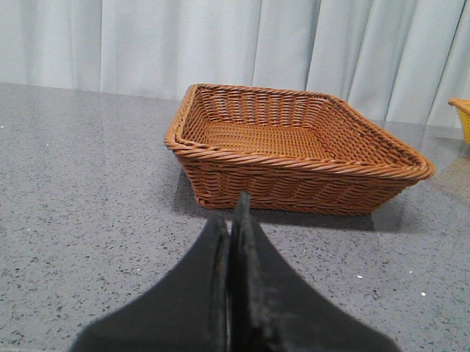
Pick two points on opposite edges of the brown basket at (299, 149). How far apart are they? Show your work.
Physical span ≈ 23.9 cm
Opposite edges: (165, 143), (424, 157)
Apparent span = √((424 − 165)² + (157 − 143)²) = 259 px
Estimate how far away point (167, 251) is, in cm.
27.3
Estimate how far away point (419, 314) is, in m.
0.237
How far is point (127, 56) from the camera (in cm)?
74.0
